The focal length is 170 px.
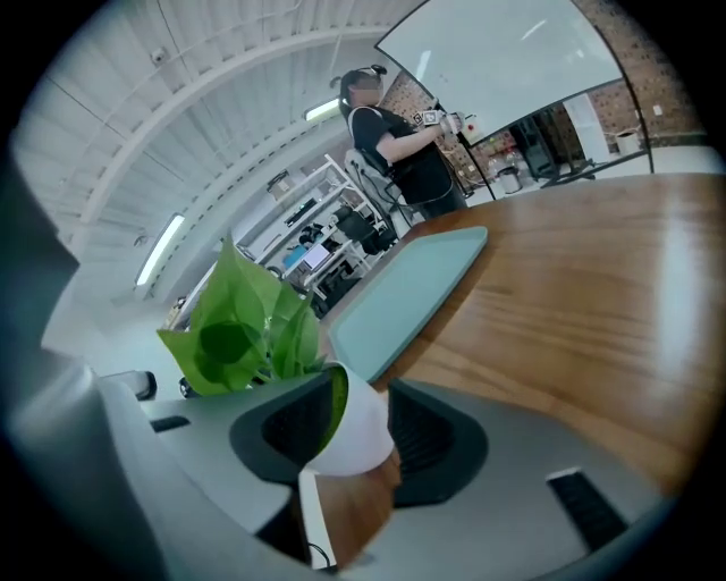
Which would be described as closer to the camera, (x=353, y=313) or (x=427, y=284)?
(x=427, y=284)

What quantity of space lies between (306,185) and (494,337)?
3051 mm

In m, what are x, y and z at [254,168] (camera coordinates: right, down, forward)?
(-1.931, -2.151, 2.381)

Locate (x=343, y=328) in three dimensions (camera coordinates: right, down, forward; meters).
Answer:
(-0.046, 0.092, 0.391)

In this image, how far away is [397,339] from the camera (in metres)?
0.25

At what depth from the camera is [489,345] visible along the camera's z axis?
0.14m

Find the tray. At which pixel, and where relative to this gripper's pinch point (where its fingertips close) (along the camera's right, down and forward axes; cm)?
[408,288], offset (9.6, -5.3, 22.0)

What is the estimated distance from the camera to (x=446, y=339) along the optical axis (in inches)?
7.28

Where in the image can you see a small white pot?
(357, 437)

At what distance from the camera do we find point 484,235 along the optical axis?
0.819 ft

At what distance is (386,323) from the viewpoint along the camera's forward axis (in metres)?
0.30

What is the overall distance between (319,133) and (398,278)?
3910 mm

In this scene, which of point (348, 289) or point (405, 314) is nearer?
point (405, 314)

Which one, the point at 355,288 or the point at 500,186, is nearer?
the point at 355,288

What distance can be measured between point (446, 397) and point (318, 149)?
4.09 m

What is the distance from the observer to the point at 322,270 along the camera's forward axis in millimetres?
2116

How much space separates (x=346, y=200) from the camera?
2.88 metres

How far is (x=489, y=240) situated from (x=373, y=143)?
71.8cm

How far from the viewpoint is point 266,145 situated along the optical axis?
2.15 m
